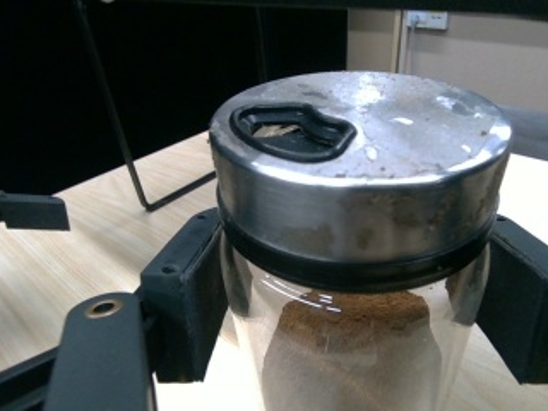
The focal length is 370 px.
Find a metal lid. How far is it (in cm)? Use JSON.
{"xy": [360, 156], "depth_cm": 4.9}
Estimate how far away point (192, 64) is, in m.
1.213
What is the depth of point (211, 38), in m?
1.201
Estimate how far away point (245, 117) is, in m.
0.061
